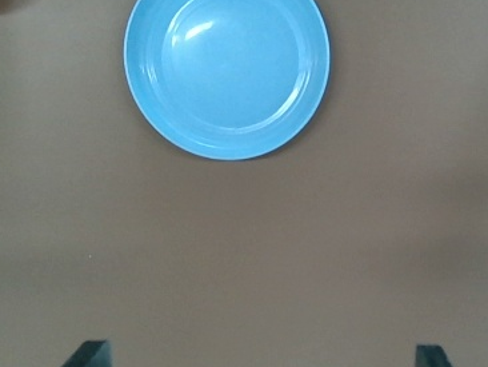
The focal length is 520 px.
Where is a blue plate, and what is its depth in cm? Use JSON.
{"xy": [226, 43], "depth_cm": 51.3}
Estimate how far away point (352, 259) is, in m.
0.559
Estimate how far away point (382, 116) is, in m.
0.532
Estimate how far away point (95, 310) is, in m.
0.566
